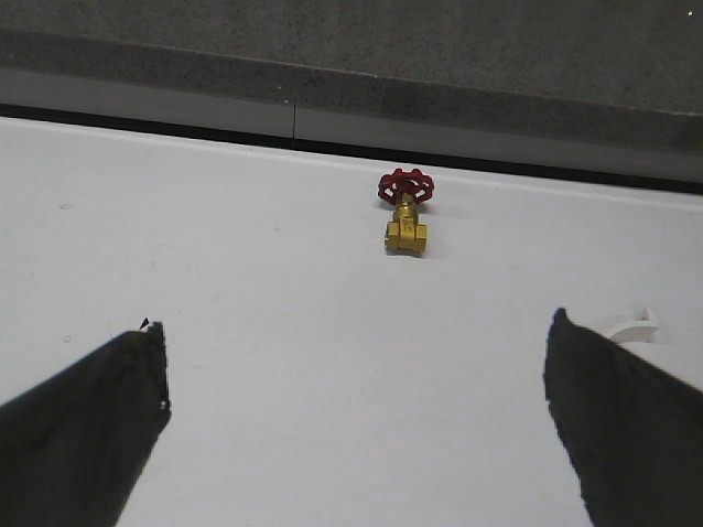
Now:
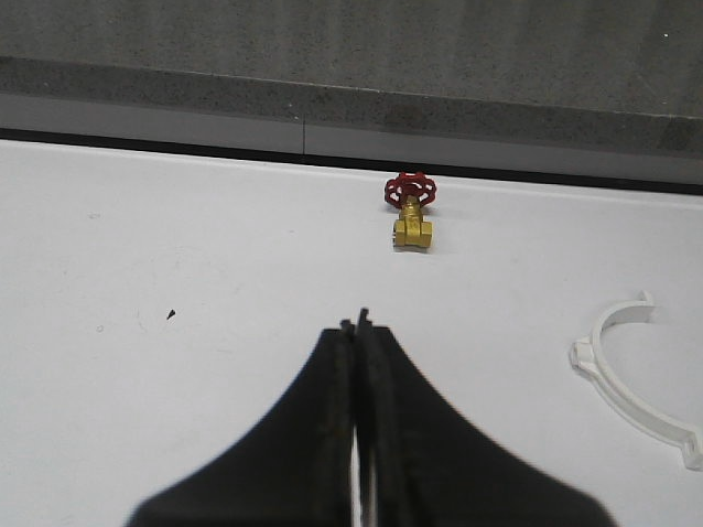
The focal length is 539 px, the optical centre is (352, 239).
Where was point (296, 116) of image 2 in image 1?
[286, 99]
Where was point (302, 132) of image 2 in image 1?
[292, 116]
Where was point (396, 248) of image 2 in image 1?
[387, 251]
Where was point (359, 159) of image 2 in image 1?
[353, 145]
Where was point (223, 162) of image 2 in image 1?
[206, 145]
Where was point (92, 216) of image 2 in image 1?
[61, 206]
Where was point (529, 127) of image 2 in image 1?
[537, 120]
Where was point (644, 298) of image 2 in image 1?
[647, 317]
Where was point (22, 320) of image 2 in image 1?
out of view
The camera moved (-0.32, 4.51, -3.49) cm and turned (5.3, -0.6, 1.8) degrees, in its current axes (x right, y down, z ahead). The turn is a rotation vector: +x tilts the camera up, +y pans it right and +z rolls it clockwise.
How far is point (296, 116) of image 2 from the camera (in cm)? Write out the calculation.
Match in image 1: (286, 99)
Lens distortion: small
Corrected for the turn = (286, 99) rotated by (-5.3, 0.6, -1.8) degrees = (289, 153)
Shift in y = 153 - 116 = 37 px
Pixels from centre = 153 - 239 = -86 px
Depth = (focal length * move down - pixels from centre * move ahead) / shift = (539 * 4.51 - (-86) * (-3.49)) / 37 = (2430.89 - 300.14) / 37 = 2130.75 / 37 = 57.6 cm
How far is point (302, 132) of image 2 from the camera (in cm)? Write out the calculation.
Match in image 1: (292, 116)
Lens distortion: small
Corrected for the turn = (292, 116) rotated by (-5.3, 0.6, -1.8) degrees = (296, 169)
Shift in y = 169 - 132 = 37 px
Pixels from centre = 169 - 239 = -70 px
Depth = (focal length * move down - pixels from centre * move ahead) / shift = (539 * 4.51 - (-70) * (-3.49)) / 37 = (2430.89 - 244.3) / 37 = 2186.59 / 37 = 59.1 cm
